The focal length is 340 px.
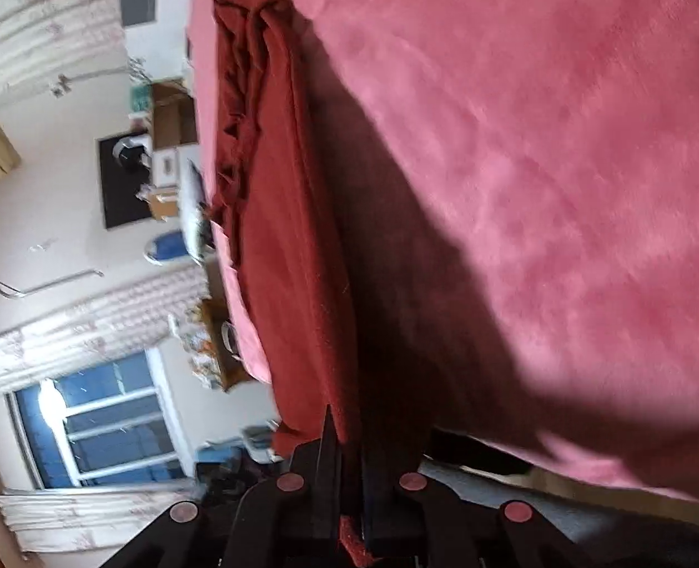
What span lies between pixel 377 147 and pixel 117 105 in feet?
9.119

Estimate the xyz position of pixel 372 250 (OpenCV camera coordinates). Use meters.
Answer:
(0.009, -0.014, 0.142)

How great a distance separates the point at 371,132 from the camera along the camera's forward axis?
130mm

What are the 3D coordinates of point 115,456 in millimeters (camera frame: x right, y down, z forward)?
(-1671, 1161, 1779)

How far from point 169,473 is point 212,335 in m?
1.184

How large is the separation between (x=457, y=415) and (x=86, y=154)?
9.832 ft

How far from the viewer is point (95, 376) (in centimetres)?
186.6

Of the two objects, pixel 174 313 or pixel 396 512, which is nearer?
pixel 396 512

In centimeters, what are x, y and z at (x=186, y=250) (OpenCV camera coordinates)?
(-85.0, -19.5, 165.8)

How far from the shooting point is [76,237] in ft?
6.196

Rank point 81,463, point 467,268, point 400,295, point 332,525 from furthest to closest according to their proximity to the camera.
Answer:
point 81,463, point 400,295, point 467,268, point 332,525

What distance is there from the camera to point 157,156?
181.0 centimetres

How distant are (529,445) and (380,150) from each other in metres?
0.116

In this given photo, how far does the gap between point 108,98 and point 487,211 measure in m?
2.791

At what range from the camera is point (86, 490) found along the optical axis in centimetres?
148.3

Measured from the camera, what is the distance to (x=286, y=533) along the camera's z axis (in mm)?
60

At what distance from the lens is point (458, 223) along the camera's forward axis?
100mm

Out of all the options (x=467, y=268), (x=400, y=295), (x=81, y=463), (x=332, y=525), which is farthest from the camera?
(x=81, y=463)

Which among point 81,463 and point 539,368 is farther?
point 81,463

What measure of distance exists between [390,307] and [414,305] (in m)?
0.015

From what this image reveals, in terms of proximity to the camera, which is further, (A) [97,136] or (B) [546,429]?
(A) [97,136]

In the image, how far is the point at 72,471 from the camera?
156.9 centimetres

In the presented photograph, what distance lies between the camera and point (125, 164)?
6.101 ft
